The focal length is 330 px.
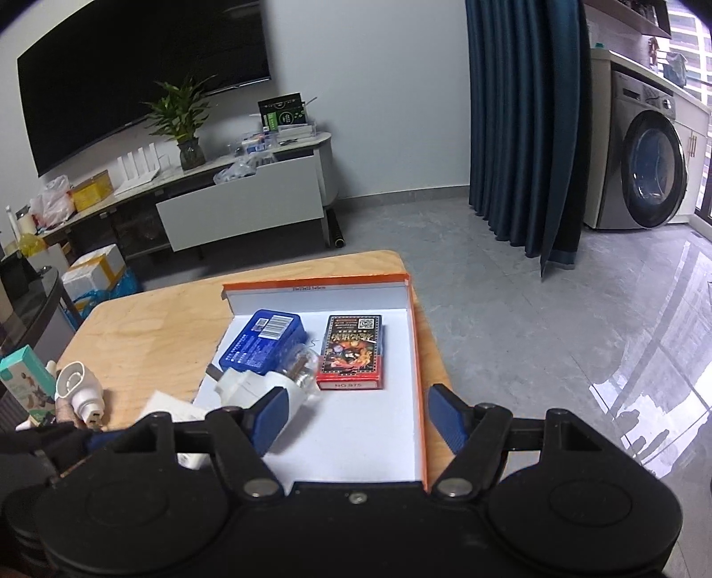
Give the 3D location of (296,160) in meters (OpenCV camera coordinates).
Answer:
(-0.206, -0.505, 1.010)

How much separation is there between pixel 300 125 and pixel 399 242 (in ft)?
2.167

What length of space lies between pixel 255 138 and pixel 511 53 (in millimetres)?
1034

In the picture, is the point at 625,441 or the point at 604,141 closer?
the point at 625,441

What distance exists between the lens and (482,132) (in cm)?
121.5

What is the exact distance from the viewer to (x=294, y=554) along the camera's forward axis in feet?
0.131

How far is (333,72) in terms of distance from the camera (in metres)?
1.183

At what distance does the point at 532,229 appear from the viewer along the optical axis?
107.8 cm

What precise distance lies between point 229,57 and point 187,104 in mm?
293

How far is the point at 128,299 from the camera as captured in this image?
0.497 metres

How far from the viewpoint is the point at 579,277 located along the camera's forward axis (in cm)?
103.2

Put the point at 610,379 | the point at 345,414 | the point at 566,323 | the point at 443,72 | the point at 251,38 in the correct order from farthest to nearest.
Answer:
the point at 443,72 → the point at 251,38 → the point at 566,323 → the point at 610,379 → the point at 345,414

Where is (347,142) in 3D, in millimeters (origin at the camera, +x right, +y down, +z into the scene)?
(-52, -805, 1424)

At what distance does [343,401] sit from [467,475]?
23.8 cm

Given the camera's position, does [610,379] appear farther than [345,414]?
Yes

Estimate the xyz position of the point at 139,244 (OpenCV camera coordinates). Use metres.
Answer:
(-0.971, -0.301, 1.214)

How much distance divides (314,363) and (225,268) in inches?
46.41

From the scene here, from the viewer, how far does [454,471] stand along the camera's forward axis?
0.204 feet

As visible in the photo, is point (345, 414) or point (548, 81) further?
point (548, 81)

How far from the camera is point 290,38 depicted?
1046mm

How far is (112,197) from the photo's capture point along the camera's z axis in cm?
113.1

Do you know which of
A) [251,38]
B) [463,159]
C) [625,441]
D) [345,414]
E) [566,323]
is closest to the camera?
[345,414]

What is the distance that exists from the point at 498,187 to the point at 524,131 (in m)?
0.293
